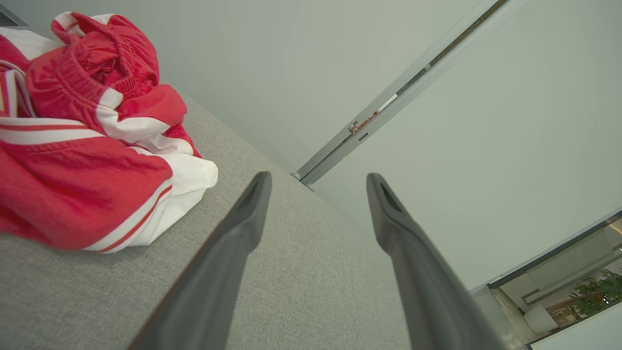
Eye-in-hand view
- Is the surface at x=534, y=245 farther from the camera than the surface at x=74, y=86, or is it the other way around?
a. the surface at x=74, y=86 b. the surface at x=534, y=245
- b.
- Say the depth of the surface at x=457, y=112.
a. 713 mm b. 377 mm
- a.
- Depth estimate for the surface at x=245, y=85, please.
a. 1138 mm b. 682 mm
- b.
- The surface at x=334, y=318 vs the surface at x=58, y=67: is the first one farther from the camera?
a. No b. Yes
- b.
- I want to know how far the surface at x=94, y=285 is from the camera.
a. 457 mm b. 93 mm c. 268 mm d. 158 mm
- d.
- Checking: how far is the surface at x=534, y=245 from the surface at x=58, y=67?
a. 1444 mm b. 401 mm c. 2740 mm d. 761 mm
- a.
